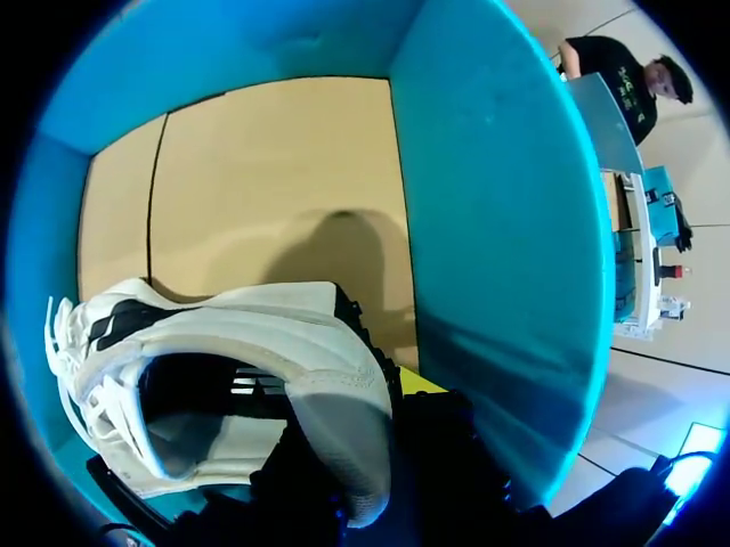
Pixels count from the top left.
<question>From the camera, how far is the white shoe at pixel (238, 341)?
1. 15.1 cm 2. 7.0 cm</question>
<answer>2.</answer>
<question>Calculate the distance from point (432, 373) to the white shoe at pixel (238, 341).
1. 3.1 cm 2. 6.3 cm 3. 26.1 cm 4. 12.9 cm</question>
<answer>4.</answer>
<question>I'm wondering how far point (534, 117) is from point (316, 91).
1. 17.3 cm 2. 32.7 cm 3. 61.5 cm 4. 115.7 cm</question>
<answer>1.</answer>
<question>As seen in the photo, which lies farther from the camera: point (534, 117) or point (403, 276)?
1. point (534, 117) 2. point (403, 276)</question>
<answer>2.</answer>
